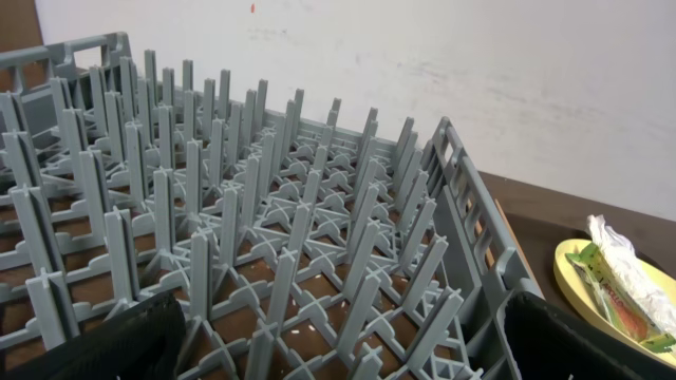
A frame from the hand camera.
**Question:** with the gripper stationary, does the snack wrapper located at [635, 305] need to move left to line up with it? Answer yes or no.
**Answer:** Yes

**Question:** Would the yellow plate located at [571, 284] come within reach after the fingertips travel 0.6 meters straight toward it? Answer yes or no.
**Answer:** Yes

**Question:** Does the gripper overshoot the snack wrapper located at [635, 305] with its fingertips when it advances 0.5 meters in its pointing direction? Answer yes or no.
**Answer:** Yes

